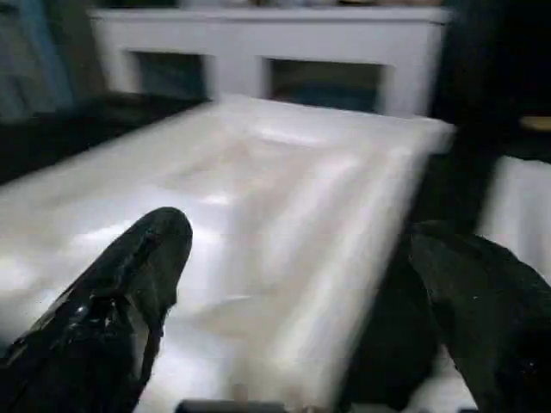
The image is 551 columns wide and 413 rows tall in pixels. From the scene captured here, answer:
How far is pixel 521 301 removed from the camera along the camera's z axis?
6.7 cm

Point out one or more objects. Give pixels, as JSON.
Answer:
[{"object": "tabletop", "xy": [259, 207]}]

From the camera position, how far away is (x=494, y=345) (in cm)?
7.2

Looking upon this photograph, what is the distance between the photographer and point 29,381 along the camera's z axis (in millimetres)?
51

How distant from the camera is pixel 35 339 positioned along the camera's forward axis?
0.182 feet

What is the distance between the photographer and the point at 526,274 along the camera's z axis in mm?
73

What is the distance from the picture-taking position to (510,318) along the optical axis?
6.8 centimetres

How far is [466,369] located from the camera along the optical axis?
0.080m

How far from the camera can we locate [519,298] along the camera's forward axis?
0.068m
